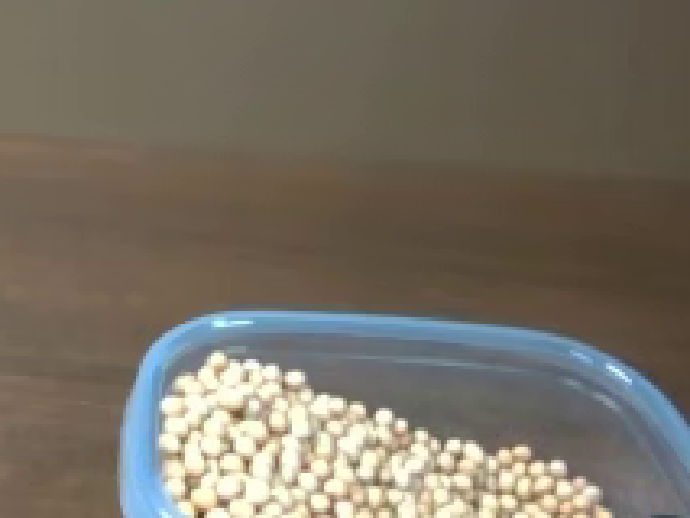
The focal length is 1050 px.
For the surface at (312, 451) versus the surface at (153, 496), the deeper object is the surface at (312, 451).
The camera sees the surface at (597, 480) at a depth of 353 mm.
The camera sees the surface at (157, 506) at a depth of 261 mm.
Between the surface at (153, 496) and the surface at (157, 506), the distance is 4 mm.
